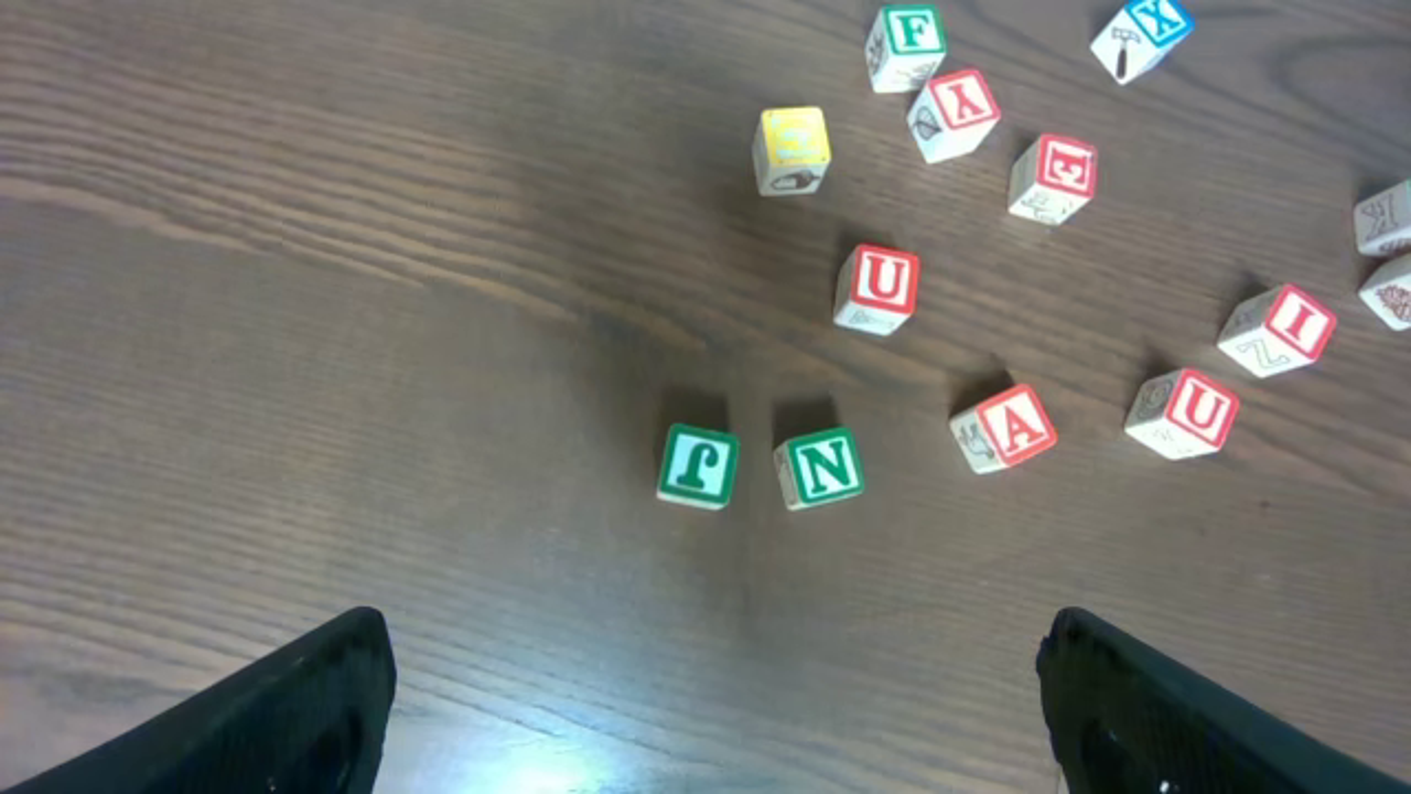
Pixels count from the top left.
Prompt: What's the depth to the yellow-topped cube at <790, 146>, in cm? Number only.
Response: 34.6

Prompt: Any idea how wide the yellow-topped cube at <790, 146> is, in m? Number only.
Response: 0.036

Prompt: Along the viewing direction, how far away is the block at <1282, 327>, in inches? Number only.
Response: 13.6

